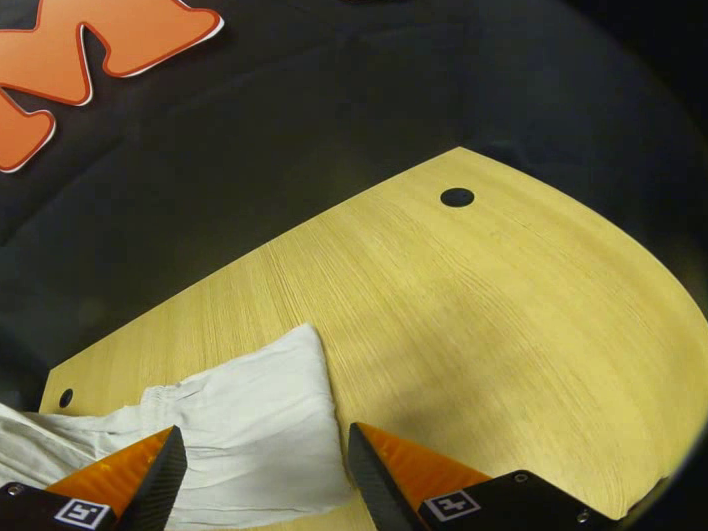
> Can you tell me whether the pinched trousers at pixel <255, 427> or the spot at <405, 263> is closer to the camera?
The pinched trousers at pixel <255, 427>
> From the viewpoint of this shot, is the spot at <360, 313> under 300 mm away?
No
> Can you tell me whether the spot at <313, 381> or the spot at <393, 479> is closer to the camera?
The spot at <393, 479>
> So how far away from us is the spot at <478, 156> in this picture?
Approx. 531 mm
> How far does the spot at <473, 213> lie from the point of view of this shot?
Approx. 431 mm
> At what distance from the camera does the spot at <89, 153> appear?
Approx. 276 mm
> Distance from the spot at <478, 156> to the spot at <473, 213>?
Approx. 186 mm
